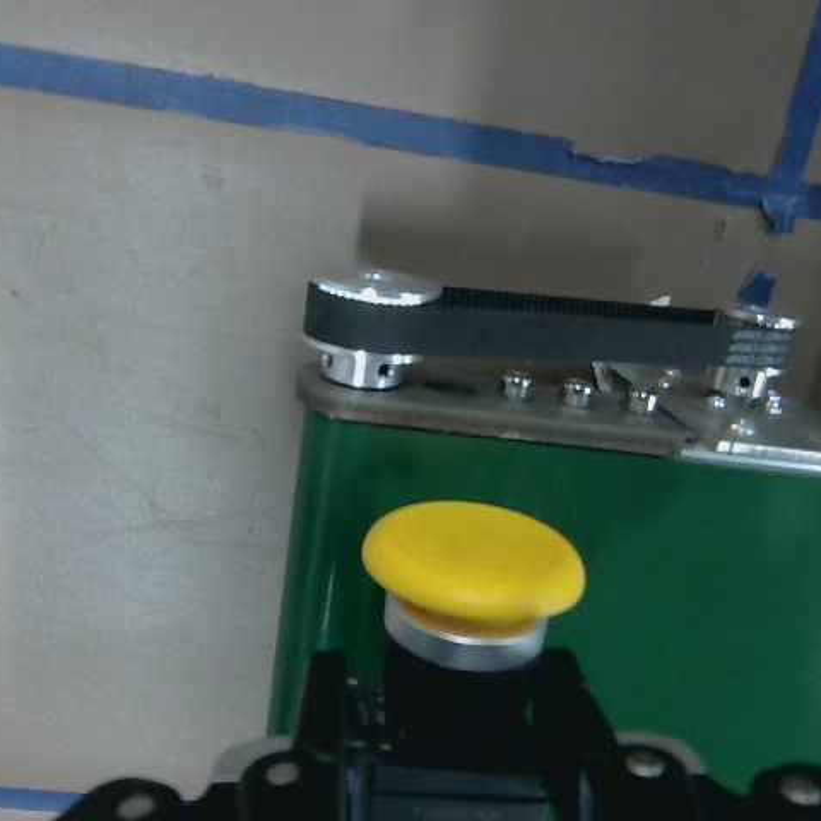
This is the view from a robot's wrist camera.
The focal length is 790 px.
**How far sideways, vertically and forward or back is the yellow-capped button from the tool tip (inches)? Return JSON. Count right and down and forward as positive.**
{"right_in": 0.2, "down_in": -1.3, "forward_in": -0.7}

